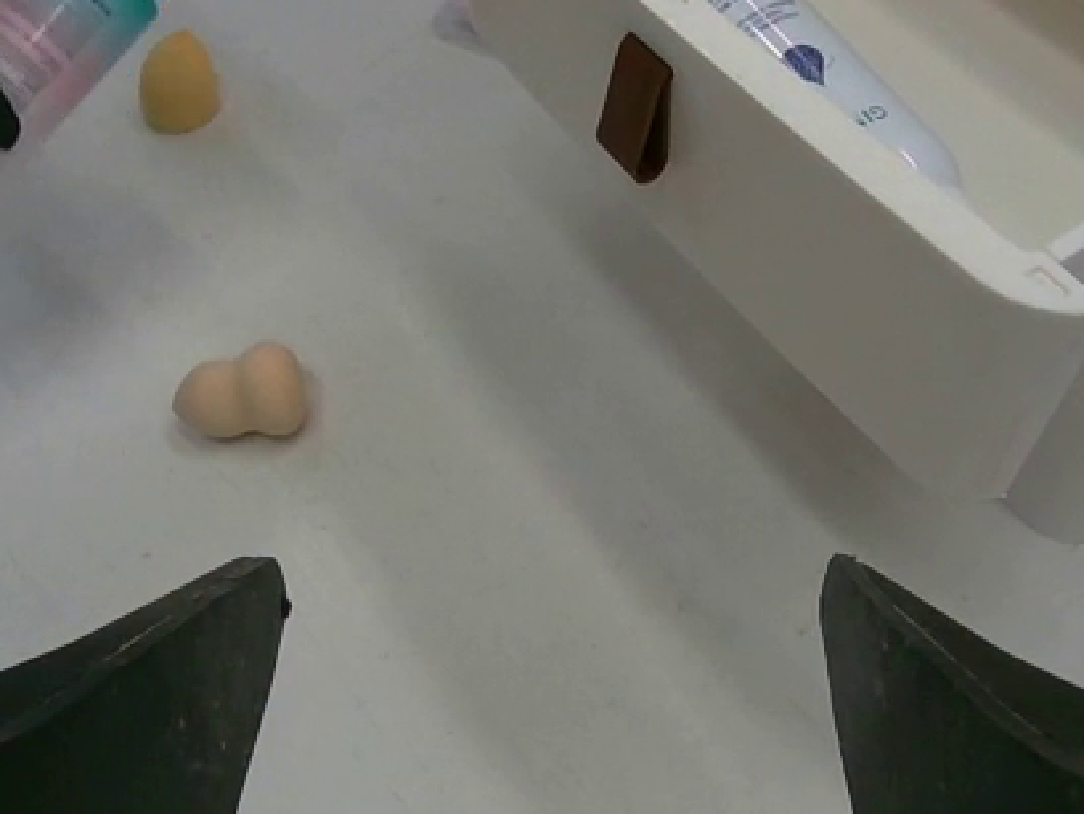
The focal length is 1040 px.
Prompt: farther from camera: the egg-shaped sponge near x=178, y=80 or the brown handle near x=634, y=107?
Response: The egg-shaped sponge

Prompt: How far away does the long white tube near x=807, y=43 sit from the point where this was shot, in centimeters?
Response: Roughly 28.7 centimeters

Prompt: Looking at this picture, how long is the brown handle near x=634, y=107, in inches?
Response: Roughly 1.3 inches

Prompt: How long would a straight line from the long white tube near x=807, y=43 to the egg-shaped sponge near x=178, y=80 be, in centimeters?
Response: Roughly 39.1 centimeters

